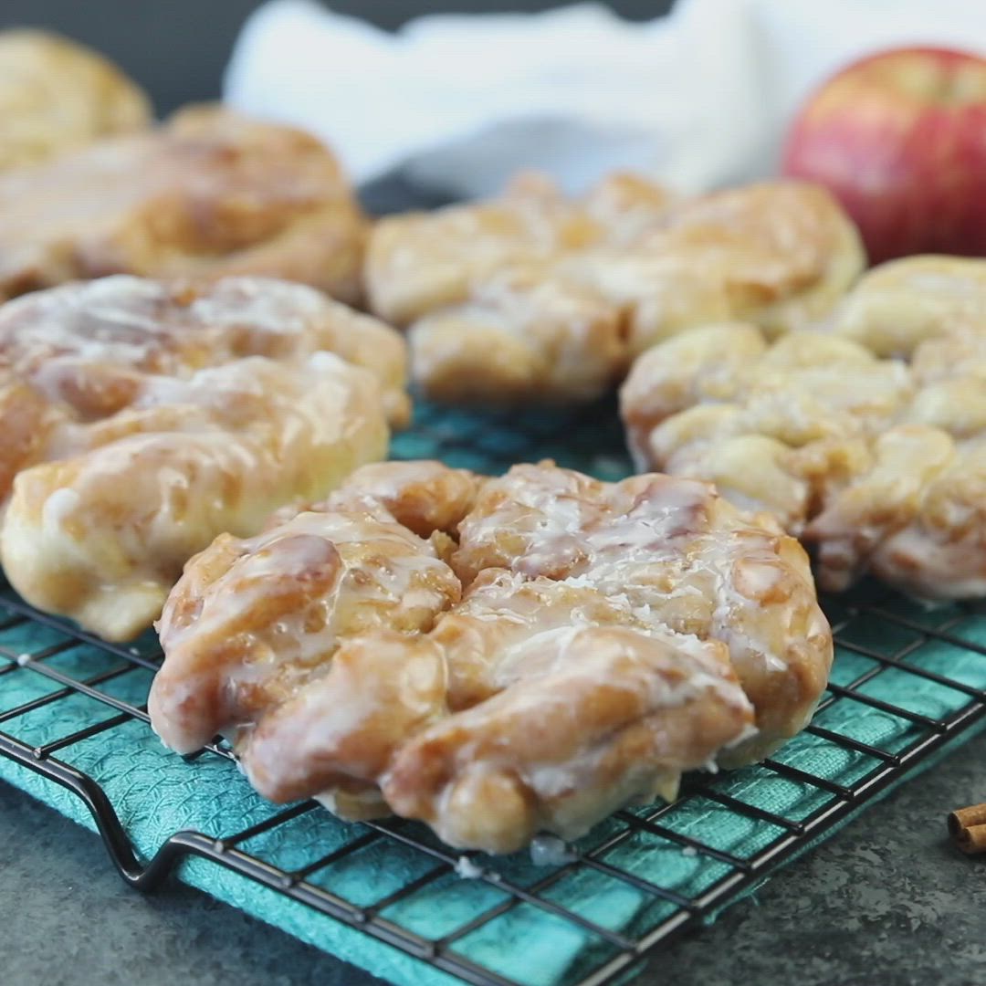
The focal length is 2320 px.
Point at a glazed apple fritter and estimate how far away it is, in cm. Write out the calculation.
Position in the image: (494, 645)
Opposite edges: (163, 665), (829, 635)
Span in the image = √((829 − 163)² + (665 − 635)²) = 667 px
Physical span ≈ 10.5 cm
Depth = focal length × physical span / span in the image = 2320 × 10.5 / 667 = 36.5 cm
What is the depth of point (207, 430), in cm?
43.5
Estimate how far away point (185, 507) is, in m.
0.42
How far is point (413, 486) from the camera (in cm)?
41.0
